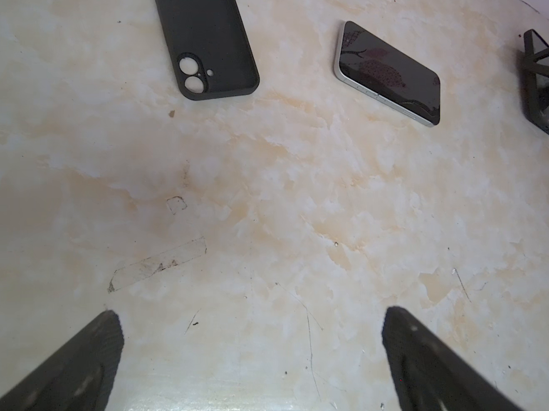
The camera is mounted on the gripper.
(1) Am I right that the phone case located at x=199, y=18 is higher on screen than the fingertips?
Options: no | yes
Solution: yes
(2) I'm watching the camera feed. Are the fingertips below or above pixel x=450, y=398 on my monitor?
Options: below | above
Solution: above
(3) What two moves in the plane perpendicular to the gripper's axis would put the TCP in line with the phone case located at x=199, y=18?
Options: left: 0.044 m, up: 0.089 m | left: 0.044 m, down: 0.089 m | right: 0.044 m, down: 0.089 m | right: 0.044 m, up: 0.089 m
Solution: left: 0.044 m, up: 0.089 m
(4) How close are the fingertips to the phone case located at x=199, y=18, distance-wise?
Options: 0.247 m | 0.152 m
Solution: 0.247 m
